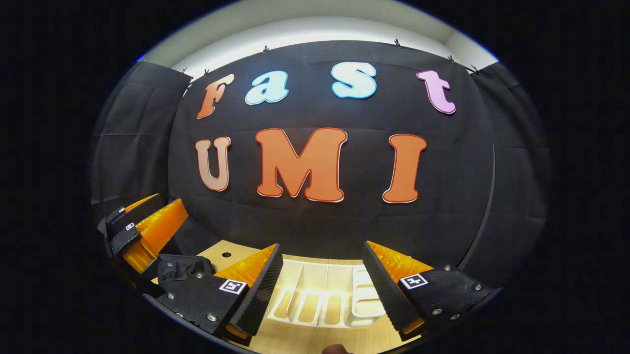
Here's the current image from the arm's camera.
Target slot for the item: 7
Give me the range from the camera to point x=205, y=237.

Around 801mm.

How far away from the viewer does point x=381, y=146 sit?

Around 502mm.

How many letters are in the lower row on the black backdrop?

Three letters

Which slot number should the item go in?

The item should go in slot 7.

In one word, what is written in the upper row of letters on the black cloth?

Fast

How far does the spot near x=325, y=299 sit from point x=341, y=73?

Around 972mm.

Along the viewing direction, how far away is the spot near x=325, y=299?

Around 406mm.

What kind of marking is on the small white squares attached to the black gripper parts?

They carry black-and-white square marker patterns, like printed codes.

